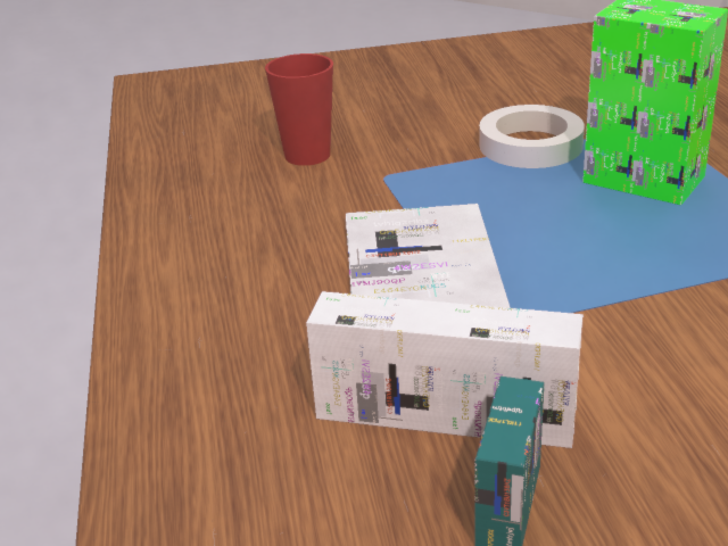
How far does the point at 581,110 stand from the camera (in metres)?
1.146

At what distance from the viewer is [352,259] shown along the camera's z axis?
34.34 inches

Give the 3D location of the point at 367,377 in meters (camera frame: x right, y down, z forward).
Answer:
(0.003, 0.071, 0.678)

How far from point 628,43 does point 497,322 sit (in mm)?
373

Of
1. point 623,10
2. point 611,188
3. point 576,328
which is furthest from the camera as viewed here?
point 611,188

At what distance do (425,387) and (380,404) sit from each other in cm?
3.8

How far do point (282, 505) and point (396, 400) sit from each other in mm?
106

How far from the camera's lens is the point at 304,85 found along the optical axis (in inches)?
39.57

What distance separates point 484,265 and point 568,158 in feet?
0.779

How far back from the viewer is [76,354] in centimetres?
187.6

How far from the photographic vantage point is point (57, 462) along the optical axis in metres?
1.625

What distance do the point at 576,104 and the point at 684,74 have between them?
287 mm

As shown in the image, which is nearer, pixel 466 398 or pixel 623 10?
pixel 466 398

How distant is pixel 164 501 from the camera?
25.60 inches

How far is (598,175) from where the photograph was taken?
3.206 feet

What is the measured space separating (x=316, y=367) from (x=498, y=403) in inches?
5.55

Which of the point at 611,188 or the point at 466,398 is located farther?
the point at 611,188

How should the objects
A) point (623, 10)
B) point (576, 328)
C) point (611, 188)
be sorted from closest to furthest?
point (576, 328) < point (623, 10) < point (611, 188)

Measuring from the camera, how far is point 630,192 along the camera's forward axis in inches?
38.02

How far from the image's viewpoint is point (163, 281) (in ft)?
2.887

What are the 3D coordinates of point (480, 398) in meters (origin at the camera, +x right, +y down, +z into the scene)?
(0.078, 0.084, 0.665)

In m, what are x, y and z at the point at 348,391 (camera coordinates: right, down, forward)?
(-0.011, 0.082, 0.689)
